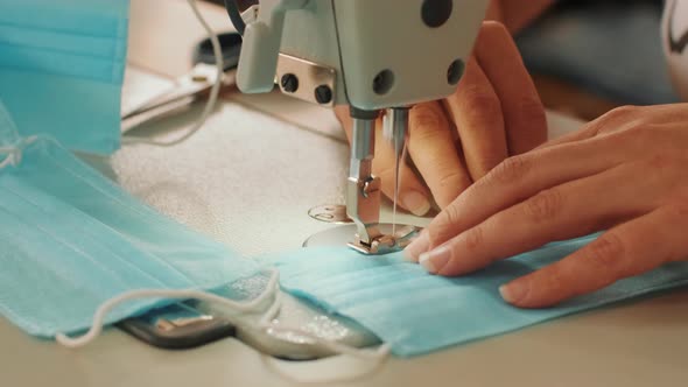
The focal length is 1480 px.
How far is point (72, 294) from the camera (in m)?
0.487
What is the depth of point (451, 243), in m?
0.514
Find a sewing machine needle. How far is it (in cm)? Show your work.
Position in the image: (399, 147)
Endpoints: (394, 234), (397, 108)
Span in pixels = √((397 − 394)² + (234 − 108)²) = 126 px
Actual span ≈ 4.4 cm
Depth = focal length × actual span / span in pixels = 1480 × 4.4 / 126 = 51.7 cm
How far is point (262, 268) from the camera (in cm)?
51.2
